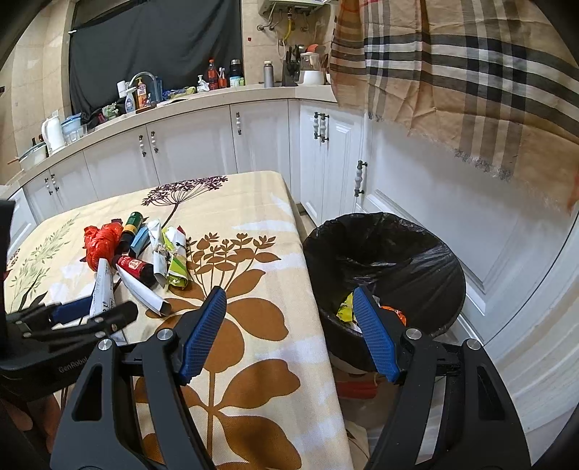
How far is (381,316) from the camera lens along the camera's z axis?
0.285 feet

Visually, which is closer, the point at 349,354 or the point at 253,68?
the point at 349,354

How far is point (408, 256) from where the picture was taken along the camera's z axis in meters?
0.395

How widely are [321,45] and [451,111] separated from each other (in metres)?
1.393

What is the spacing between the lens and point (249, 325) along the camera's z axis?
162 millimetres

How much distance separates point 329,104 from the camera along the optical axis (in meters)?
0.730

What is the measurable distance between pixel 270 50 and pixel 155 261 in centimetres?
166.3

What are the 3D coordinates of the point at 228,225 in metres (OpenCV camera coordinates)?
(-0.078, -0.010, 0.273)

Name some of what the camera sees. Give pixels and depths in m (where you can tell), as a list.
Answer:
- black-lined round trash bin (427, 253): 0.350 m
- hanging plaid cloth (452, 72)

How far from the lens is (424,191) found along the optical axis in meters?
0.421

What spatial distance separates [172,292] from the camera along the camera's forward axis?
0.616ft

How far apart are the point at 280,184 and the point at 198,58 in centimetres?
154.1

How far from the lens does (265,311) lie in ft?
0.565

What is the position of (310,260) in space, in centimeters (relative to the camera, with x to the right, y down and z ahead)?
(3.1, 4.4, 35.6)

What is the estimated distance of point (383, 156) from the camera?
1.744 feet

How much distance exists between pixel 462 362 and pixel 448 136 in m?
0.351

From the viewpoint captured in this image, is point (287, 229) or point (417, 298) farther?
point (417, 298)
